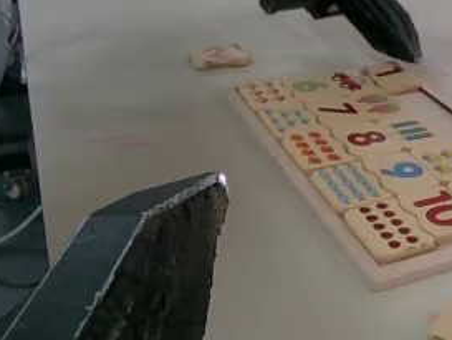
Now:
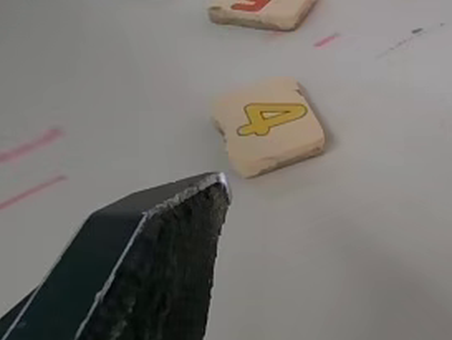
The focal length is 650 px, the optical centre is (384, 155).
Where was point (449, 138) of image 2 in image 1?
out of view
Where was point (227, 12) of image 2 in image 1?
out of view
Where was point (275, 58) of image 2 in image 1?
out of view
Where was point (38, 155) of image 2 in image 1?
out of view
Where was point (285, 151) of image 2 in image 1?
out of view
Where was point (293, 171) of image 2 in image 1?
out of view
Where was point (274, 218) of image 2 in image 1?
out of view
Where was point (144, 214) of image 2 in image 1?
on the gripper
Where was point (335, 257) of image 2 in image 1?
out of view
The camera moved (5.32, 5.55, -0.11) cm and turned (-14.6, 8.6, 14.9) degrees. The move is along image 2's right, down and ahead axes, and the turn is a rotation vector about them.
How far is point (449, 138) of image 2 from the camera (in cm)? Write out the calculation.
Match in image 1: out of view, so can't triangulate
Depth: about 18.2 cm
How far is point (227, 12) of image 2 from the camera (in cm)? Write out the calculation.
Match in image 1: out of view, so can't triangulate
Depth: about 23.2 cm
